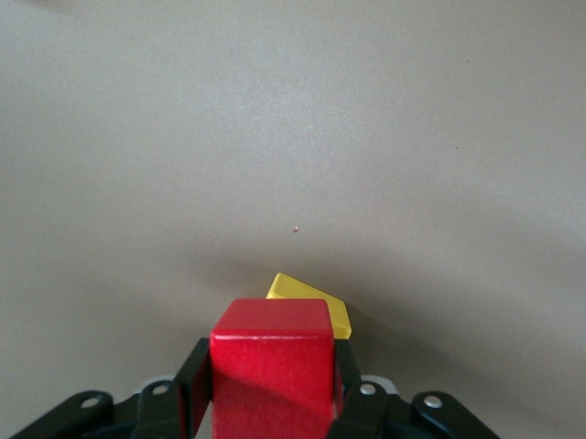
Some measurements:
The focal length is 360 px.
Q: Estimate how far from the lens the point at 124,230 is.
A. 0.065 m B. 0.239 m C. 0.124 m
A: B. 0.239 m
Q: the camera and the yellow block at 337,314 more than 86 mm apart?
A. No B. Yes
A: B. Yes
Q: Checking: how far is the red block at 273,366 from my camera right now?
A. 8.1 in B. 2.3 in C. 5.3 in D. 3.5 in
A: C. 5.3 in
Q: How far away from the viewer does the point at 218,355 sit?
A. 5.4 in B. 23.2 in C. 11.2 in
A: A. 5.4 in
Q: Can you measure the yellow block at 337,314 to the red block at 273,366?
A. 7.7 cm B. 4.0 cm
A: A. 7.7 cm
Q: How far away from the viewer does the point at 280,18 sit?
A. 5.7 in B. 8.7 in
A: B. 8.7 in
